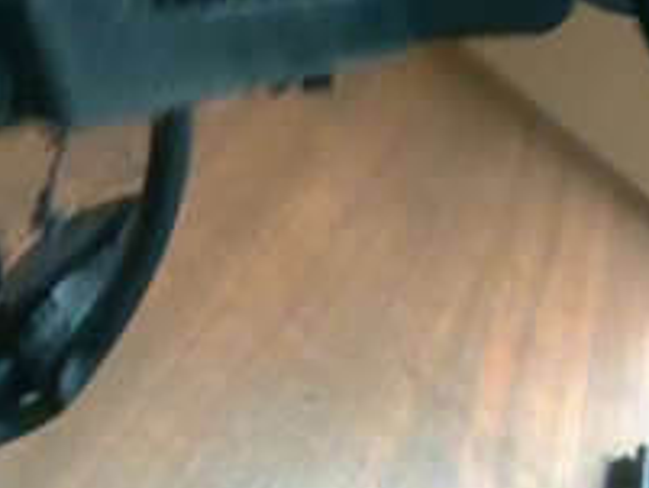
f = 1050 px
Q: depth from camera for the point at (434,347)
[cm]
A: 62.3 cm
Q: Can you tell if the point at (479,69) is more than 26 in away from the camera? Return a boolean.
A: true
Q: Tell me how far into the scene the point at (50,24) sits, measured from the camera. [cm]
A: 8.6 cm
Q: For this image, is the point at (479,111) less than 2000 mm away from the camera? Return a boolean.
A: true
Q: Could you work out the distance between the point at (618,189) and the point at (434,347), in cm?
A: 37.5 cm
